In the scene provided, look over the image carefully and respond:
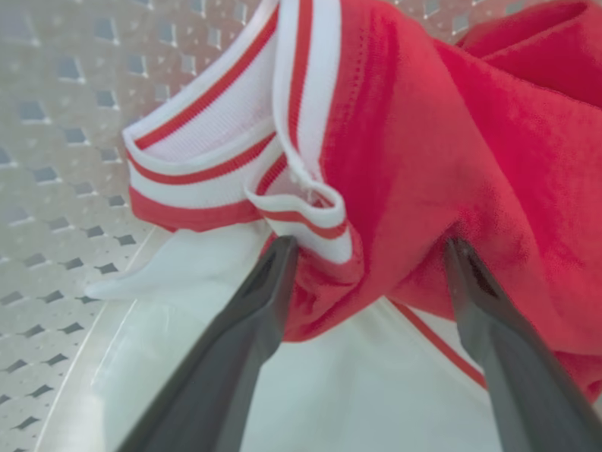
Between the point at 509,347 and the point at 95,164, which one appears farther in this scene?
the point at 95,164

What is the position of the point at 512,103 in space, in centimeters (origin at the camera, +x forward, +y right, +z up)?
(9.7, 5.9, 3.5)

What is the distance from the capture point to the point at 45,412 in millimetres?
145

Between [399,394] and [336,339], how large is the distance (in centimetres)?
3.5

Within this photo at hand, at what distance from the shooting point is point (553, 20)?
3.72 inches

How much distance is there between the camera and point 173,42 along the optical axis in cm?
10.1

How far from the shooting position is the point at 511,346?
2.68 inches

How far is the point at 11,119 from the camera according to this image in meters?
0.079

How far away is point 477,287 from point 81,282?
4.77 inches

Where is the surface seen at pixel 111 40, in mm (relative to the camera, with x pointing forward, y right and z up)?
(87, -41, 40)

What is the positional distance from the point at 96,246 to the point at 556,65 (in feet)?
0.485

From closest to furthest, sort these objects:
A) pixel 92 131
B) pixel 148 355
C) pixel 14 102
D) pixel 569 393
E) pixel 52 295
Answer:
pixel 569 393 → pixel 14 102 → pixel 92 131 → pixel 52 295 → pixel 148 355

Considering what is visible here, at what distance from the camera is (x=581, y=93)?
0.095m

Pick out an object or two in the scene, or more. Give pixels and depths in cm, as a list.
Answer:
- red clothing [519,156]: 9.9 cm

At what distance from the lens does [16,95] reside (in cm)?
7.7

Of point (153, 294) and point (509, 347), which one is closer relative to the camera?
point (509, 347)

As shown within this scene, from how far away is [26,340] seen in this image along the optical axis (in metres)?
0.119
